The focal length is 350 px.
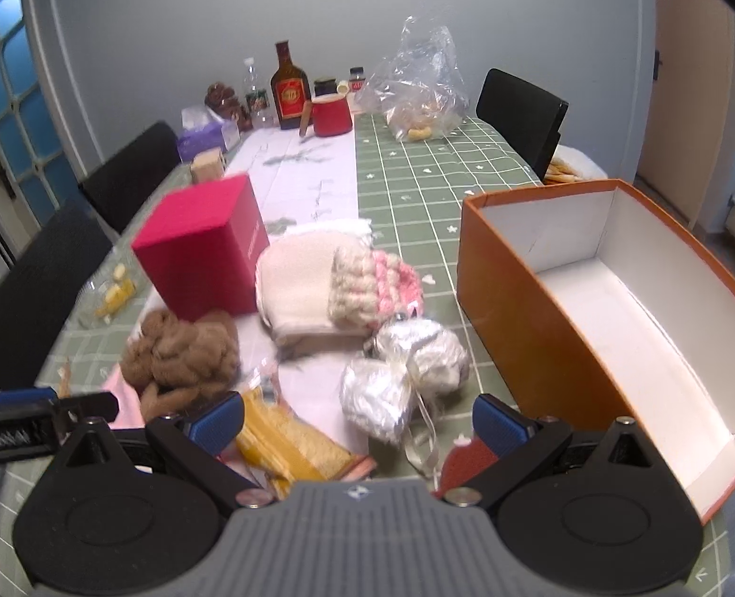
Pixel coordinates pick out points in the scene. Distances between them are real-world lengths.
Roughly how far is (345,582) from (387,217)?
48.2cm

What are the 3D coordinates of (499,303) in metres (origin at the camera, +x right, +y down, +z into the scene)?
(0.105, 0.003, 0.268)

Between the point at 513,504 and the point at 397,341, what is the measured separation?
0.720 ft

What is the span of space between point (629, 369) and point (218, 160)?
803 mm

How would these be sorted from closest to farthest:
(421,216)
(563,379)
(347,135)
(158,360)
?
(563,379) < (158,360) < (421,216) < (347,135)

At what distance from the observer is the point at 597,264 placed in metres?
0.38

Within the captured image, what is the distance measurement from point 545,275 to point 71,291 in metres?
0.74

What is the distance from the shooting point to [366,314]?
0.31 metres

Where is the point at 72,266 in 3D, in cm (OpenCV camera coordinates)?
(-54.1, -6.5, 48.5)

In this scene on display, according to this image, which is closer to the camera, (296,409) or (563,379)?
(563,379)

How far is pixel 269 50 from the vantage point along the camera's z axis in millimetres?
841

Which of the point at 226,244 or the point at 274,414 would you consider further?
the point at 226,244

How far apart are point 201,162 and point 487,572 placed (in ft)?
2.73

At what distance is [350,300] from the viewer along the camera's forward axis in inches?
11.97

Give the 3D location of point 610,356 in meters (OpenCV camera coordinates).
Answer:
(0.242, 0.055, 0.290)

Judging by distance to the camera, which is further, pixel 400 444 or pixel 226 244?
pixel 226 244

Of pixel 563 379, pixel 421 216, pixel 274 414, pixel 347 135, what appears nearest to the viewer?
pixel 563 379

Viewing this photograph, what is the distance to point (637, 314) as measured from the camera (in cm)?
31.8

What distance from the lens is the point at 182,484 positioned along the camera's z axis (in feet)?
0.18

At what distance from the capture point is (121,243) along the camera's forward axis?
0.56m

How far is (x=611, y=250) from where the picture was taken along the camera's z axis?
0.36 meters

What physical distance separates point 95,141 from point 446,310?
1.37m

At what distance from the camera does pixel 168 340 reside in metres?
0.29
